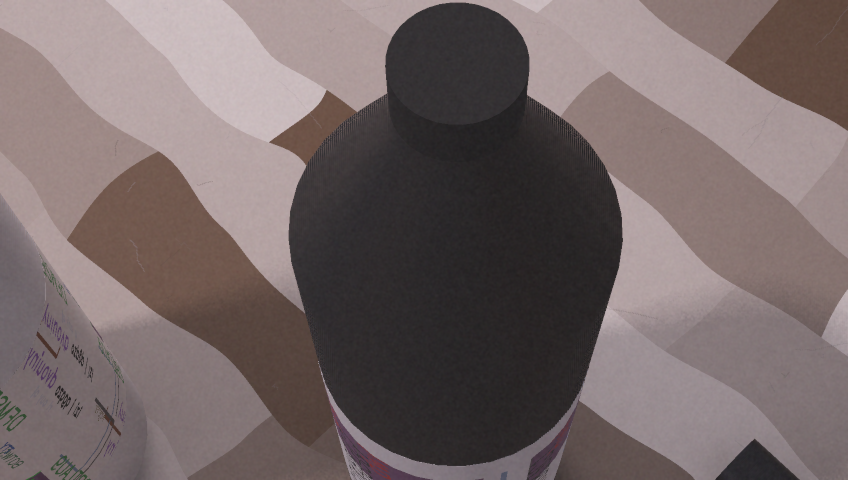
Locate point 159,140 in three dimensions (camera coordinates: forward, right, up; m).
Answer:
(0.615, -0.128, 0.048)

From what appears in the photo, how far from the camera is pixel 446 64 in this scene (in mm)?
264

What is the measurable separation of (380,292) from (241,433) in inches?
10.49

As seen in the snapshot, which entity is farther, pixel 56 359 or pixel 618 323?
pixel 618 323

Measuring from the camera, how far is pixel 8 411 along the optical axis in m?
0.413

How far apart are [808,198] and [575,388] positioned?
0.265m

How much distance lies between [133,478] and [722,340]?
0.264 m

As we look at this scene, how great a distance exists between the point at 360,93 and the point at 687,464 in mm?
235

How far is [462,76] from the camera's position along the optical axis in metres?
0.262

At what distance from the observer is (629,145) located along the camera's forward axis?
1.998 ft

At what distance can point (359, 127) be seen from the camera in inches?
12.09

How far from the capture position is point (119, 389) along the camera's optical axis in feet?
1.664

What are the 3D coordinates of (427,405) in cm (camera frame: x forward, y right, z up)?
(33.4, 0.1, -4.3)

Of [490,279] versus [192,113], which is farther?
[192,113]

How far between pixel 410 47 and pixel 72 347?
0.745 feet

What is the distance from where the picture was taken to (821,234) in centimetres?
58.8

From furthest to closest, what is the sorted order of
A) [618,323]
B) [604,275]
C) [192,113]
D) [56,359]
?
[192,113] → [618,323] → [56,359] → [604,275]

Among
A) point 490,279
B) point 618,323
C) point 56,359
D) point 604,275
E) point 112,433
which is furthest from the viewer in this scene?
point 618,323

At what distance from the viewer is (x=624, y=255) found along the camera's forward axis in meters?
0.585

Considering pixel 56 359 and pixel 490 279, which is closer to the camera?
pixel 490 279

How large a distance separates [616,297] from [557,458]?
0.136m

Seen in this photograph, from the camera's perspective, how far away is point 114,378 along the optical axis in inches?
19.71

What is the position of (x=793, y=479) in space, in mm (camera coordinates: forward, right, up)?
(516, 150, -97)
